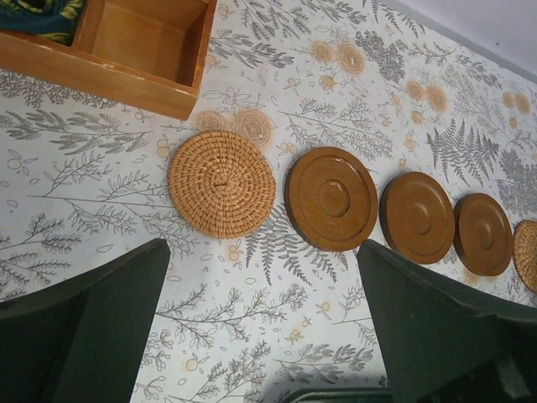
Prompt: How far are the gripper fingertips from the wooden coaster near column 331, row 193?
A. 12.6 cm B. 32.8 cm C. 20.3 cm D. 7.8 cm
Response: C

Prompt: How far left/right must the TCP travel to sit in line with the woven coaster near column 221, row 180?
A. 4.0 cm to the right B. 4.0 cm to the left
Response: B

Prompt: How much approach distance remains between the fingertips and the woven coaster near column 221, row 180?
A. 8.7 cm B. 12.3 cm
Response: B

